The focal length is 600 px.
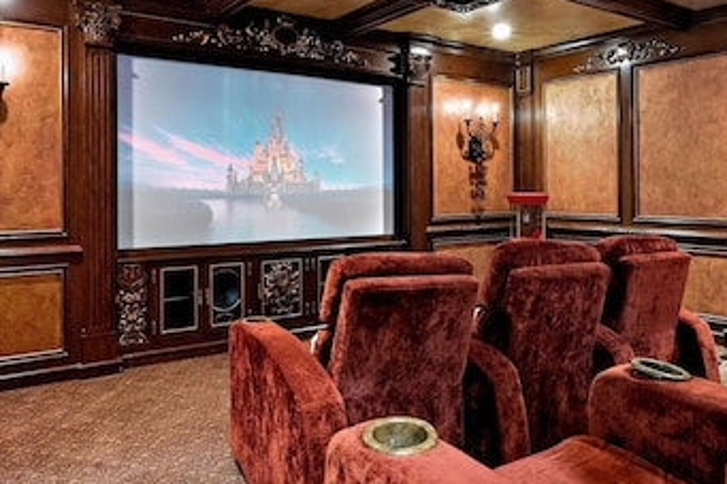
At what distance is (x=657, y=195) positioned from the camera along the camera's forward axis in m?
5.21

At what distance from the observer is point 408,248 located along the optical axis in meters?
5.70

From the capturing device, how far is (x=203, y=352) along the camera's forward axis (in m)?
4.66

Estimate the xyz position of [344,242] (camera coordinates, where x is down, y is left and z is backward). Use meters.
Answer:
(-0.02, 0.16, -5.30)

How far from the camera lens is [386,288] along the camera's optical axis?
1970 millimetres

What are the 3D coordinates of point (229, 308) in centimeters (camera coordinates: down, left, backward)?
(50, 106, -480)

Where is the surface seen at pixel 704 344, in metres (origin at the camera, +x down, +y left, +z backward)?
(0.51, -1.75, -3.08)

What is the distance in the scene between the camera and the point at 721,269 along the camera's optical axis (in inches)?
189

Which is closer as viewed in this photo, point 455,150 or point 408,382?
point 408,382

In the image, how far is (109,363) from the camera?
4202 mm

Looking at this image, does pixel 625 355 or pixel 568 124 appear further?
pixel 568 124

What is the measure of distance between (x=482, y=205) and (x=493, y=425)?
4.05 meters

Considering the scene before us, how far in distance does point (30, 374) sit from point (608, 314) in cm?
349

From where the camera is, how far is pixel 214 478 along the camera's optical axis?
2.67m

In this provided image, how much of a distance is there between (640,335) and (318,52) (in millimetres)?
3462

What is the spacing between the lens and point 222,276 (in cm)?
475

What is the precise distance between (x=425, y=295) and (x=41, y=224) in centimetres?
304

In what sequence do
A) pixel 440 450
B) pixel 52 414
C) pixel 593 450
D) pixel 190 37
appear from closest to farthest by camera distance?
pixel 440 450 < pixel 593 450 < pixel 52 414 < pixel 190 37

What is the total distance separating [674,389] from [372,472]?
896 millimetres

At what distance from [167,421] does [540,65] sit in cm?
494

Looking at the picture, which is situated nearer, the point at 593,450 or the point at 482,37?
the point at 593,450

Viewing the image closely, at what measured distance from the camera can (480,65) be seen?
607 cm

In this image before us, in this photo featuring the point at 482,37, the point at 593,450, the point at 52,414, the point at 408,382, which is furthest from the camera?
the point at 482,37
